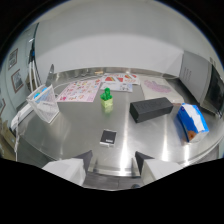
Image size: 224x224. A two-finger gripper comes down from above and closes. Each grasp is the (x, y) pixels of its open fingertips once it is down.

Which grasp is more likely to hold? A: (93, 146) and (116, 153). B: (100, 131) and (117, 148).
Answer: B

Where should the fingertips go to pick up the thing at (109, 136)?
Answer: [[97, 137], [119, 140]]

